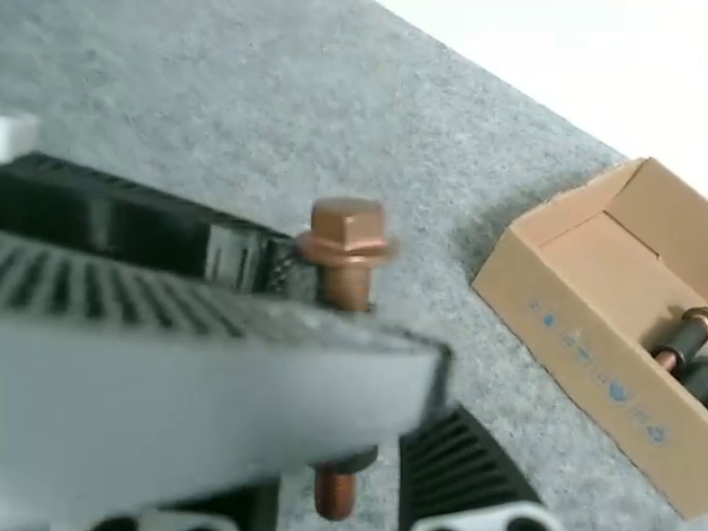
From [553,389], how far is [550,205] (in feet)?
0.324

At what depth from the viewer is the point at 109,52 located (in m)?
0.351

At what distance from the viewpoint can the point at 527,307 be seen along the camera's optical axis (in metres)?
0.261

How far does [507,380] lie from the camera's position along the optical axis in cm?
25.5

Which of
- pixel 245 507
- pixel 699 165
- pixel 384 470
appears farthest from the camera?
pixel 699 165

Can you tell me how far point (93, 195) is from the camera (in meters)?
0.099

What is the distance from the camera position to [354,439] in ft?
0.205

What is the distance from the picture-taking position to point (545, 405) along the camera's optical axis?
251 millimetres

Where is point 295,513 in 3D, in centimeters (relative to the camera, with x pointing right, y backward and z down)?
(-2.2, -19.3, 9.4)

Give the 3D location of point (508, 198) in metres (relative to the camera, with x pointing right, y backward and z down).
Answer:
(0.108, -0.354, -0.047)

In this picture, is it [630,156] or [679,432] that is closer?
[679,432]

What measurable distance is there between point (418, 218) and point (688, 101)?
24.8 centimetres

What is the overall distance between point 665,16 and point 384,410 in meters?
0.427

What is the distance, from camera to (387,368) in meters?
0.066

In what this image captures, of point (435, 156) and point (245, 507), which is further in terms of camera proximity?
point (435, 156)

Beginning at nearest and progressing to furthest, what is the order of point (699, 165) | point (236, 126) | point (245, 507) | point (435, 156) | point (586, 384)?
point (245, 507) < point (586, 384) < point (236, 126) < point (435, 156) < point (699, 165)

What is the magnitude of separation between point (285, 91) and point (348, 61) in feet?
0.265

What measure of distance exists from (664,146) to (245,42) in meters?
0.349

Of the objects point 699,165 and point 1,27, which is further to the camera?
point 699,165

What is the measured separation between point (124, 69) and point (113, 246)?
0.959 ft

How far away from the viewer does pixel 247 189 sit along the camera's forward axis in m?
0.297

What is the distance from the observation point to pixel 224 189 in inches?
11.50

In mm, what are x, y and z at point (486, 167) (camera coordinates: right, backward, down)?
(98, -373, -73)
